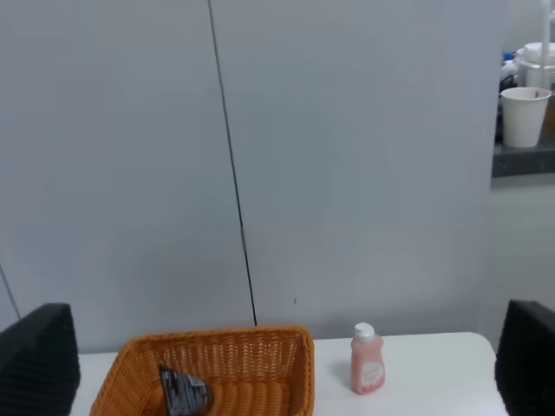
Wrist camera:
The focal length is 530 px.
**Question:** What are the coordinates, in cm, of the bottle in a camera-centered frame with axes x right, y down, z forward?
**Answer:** (12.4, 21.8, 75.2)

